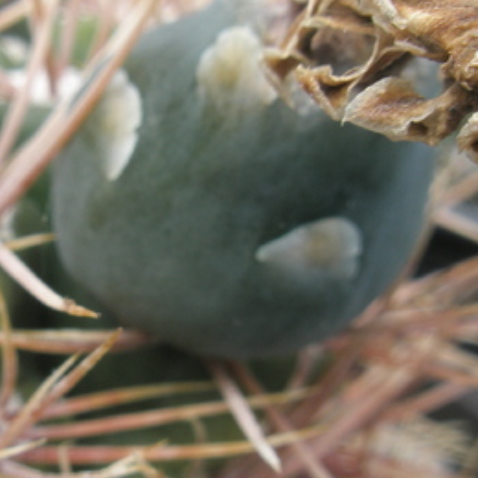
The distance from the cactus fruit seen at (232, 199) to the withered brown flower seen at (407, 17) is 1.2 cm.
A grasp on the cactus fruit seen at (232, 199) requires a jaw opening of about 1.5 cm.
